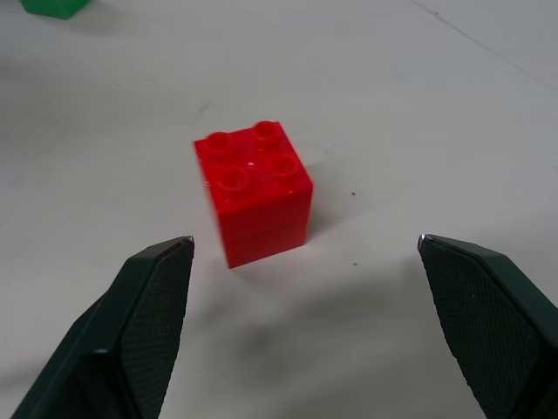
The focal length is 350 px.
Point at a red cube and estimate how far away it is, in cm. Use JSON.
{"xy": [258, 183], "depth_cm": 10.3}
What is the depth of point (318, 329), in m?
0.11
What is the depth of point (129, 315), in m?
0.06
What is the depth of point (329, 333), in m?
0.11
